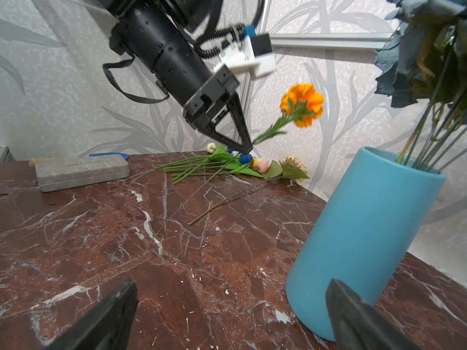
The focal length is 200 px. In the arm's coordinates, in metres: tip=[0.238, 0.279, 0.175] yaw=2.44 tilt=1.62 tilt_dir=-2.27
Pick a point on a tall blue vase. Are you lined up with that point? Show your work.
Tall blue vase: pixel (383, 197)
Spot straight below the gripper: below the image
Offset right in the image ~ 0.142 m
Offset up in the image ~ 0.090 m
Image right, in the arm's axes = (cos(yaw), sin(yaw)) = (cos(2.44), sin(2.44)) = (-0.764, 0.645)
Image up, in the arm's axes = (-sin(yaw), cos(yaw)) = (-0.645, -0.764)
Move = offset right * image right + offset up * image up = 0.142 * (-0.764, 0.645) + 0.090 * (-0.645, -0.764) = (-0.167, 0.023) m
New position = tip + move = (0.238, 0.279) + (-0.167, 0.023) = (0.071, 0.302) m
Length of the move = sqrt((-0.167)**2 + 0.023**2) = 0.169 m
Lined up (within 0.02 m)? 0.169 >= 0.02, so no
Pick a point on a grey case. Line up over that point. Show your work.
Grey case: pixel (66, 173)
Spot straight below the gripper: below the image
Offset right in the image ~ -0.304 m
Offset up in the image ~ 0.304 m
Image right, in the arm's axes = (cos(yaw), sin(yaw)) = (cos(2.44), sin(2.44)) = (-0.764, 0.645)
Image up, in the arm's axes = (-sin(yaw), cos(yaw)) = (-0.645, -0.764)
Move = offset right * image right + offset up * image up = -0.304 * (-0.764, 0.645) + 0.304 * (-0.645, -0.764) = (0.036, -0.428) m
New position = tip + move = (0.238, 0.279) + (0.036, -0.428) = (0.274, -0.149) m
Length of the move = sqrt(0.036**2 + (-0.428)**2) = 0.430 m
Already lined up (within 0.02 m)? 0.430 >= 0.02, so no
